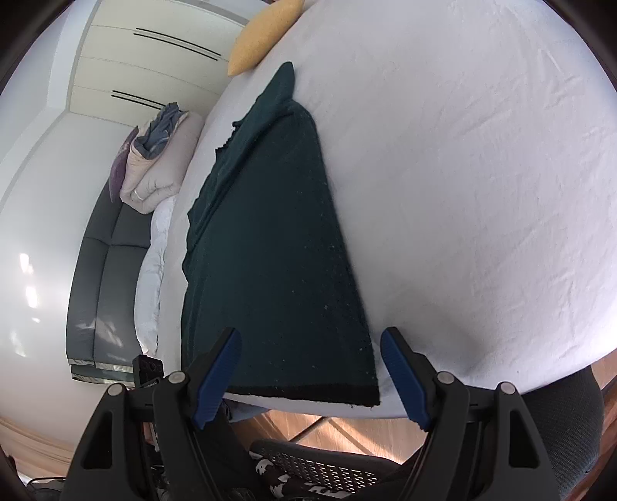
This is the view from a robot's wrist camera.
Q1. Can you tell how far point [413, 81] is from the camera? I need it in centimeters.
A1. about 12.6cm

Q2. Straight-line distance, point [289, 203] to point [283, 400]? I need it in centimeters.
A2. about 18.0cm

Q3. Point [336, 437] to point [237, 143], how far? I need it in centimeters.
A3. about 93.1cm

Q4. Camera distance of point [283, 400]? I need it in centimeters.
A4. about 18.2cm

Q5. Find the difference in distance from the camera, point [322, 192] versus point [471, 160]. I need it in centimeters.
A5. about 8.9cm

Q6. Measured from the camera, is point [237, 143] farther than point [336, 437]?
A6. no

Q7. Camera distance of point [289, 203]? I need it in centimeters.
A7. about 21.8cm

